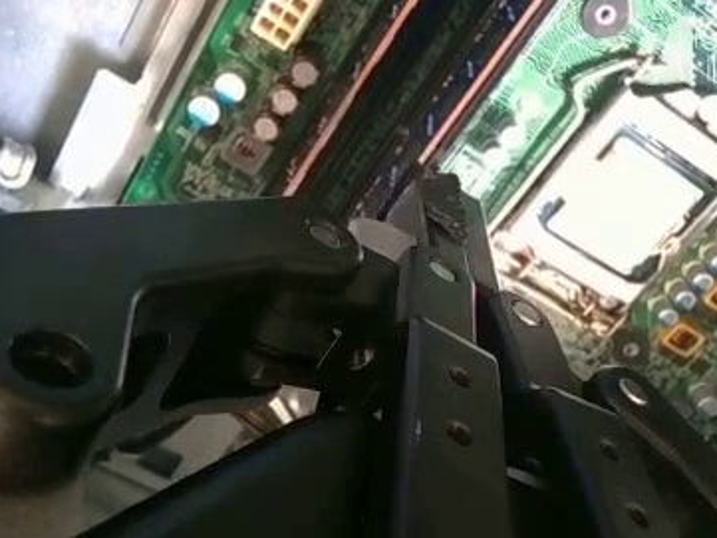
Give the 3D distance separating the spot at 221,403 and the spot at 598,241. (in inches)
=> 5.8 inches
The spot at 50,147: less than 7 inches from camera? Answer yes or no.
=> no
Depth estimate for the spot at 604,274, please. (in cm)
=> 22.6 centimetres
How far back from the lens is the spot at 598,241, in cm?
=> 22.0 centimetres
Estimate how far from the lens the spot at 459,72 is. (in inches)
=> 7.3 inches
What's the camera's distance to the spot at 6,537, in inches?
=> 2.6 inches
